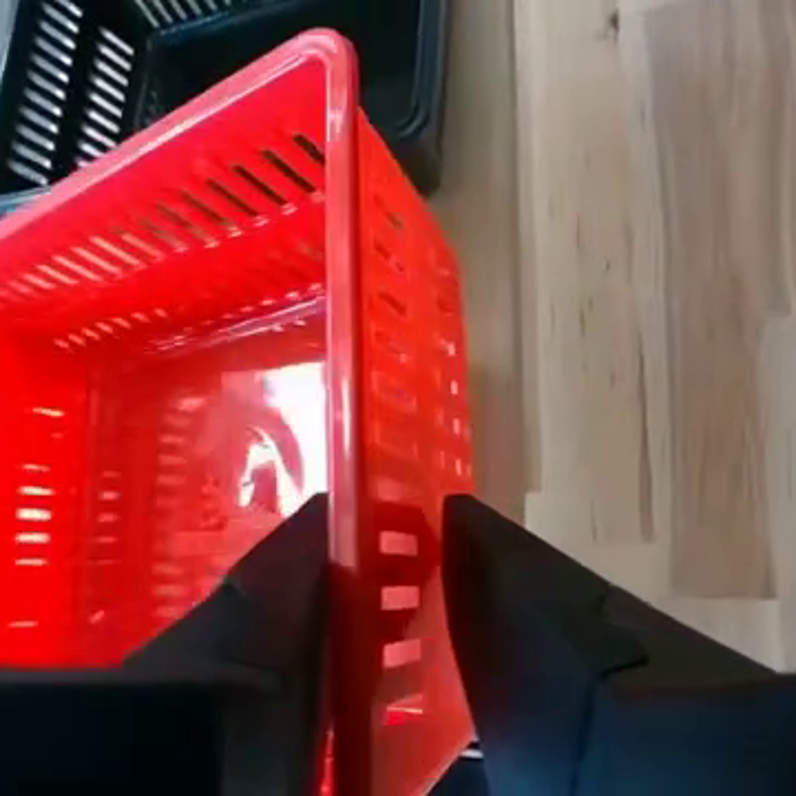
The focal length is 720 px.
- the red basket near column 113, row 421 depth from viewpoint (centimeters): 23.8
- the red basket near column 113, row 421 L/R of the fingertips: left
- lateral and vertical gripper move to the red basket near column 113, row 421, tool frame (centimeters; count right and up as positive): -8.6, -3.1
